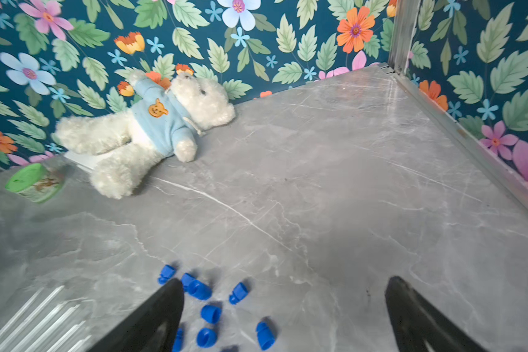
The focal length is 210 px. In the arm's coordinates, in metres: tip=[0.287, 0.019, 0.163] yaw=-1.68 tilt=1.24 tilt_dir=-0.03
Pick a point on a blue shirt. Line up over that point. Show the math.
Blue shirt: at (153, 125)
Where the gripper would land: (317, 340)
Gap right in the picture ≈ -0.269 m
Gap up in the picture ≈ 0.304 m
Picture right, in the arm's axes = (cos(yaw), sin(yaw)) = (cos(-1.68), sin(-1.68)) = (-0.109, -0.994)
Picture up, in the arm's axes = (-sin(yaw), cos(yaw)) = (0.994, -0.109)
Move = gap right × picture right + gap up × picture up = -0.269 × (-0.109, -0.994) + 0.304 × (0.994, -0.109) = (0.331, 0.234) m
Goal = tip + move = (0.287, 0.019) + (0.331, 0.234) = (0.618, 0.253) m
Length of the move = √(0.331² + 0.234²) = 0.405 m
Already lined up (within 0.02 m)? 0.405 ≥ 0.02, so no
